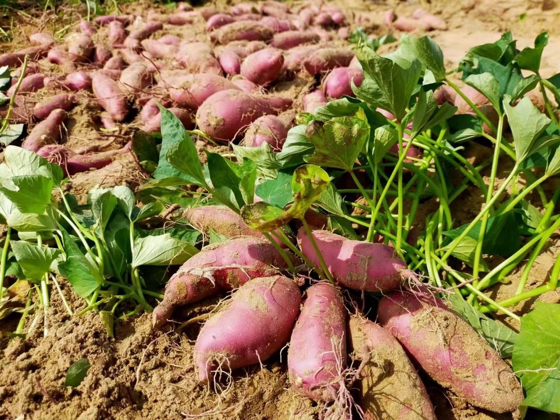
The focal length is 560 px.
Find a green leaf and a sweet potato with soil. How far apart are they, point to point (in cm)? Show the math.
Green leaf: pixel (386, 82), depth ≈ 57.7 cm
Sweet potato with soil: pixel (450, 350), depth ≈ 56.1 cm
Difference in the image plane ≈ 27.7 cm
Depth difference = 57.7 - 56.1 = 1.6 cm
Total distance = √(difference in the image plane² + depth difference²) = √(27.7² + 1.6²) = 27.7 cm
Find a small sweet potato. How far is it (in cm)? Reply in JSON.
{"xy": [218, 272], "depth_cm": 63.8}
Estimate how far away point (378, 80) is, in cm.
57.9
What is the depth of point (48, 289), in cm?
67.8
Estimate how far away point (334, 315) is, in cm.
58.2
